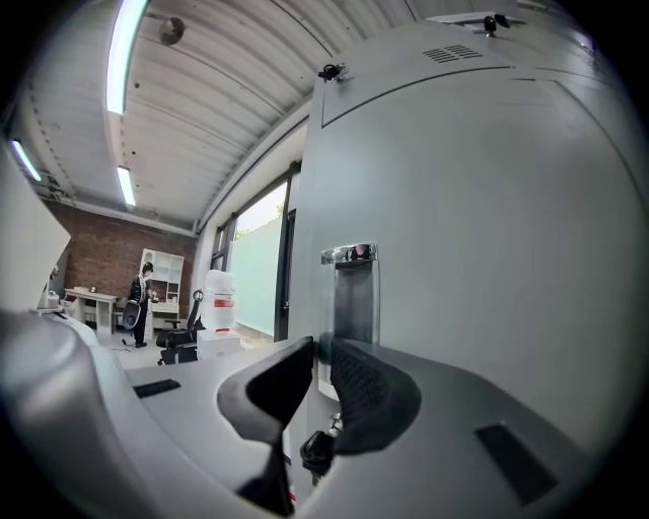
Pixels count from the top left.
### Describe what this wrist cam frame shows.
A fisheye view past a gripper's dark-padded fingers toward a large plain grey panel, with a room on the left where a person stands near a desk, a white shelf unit and a brick wall.

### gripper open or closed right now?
It's slightly open, with a narrow gap between the fingers.

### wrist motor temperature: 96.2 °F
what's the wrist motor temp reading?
The wrist motor temperature reads 96.2 °F.

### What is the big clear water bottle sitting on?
On a white boxy base.

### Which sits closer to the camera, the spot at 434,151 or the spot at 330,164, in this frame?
The spot at 434,151

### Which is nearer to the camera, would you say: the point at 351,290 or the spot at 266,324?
The point at 351,290

